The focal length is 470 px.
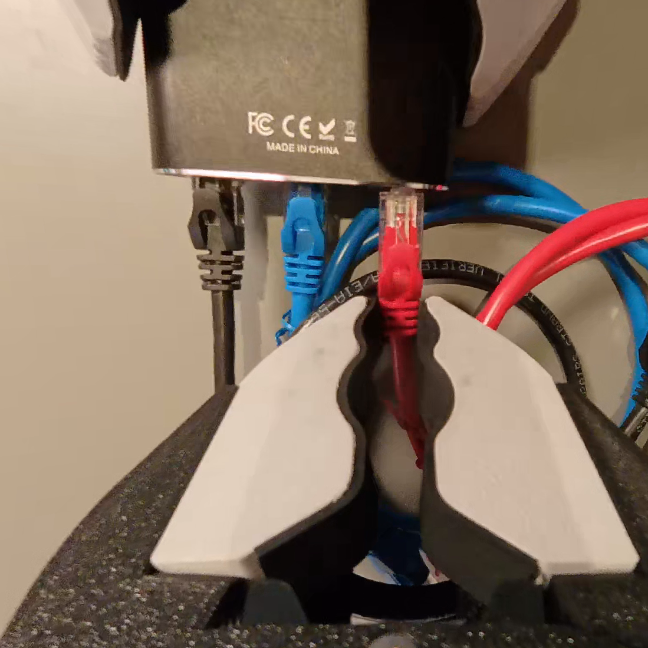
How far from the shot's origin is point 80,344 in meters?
0.171

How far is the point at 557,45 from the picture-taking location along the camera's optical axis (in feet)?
0.456

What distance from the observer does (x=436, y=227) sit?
5.99 inches

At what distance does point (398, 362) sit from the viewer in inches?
5.32

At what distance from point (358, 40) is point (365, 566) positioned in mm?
167

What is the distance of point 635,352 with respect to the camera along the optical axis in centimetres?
15.2

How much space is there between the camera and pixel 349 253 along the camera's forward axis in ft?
0.480

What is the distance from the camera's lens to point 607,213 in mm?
122

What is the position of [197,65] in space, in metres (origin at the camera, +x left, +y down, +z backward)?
(0.027, -0.060, -0.119)

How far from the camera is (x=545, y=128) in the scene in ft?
0.470

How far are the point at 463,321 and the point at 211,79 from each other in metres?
0.082

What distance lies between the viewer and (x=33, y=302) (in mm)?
170

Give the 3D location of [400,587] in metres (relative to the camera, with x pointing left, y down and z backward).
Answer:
(-0.025, 0.081, -0.140)

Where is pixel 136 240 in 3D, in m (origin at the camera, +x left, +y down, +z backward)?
(0.057, -0.026, -0.163)
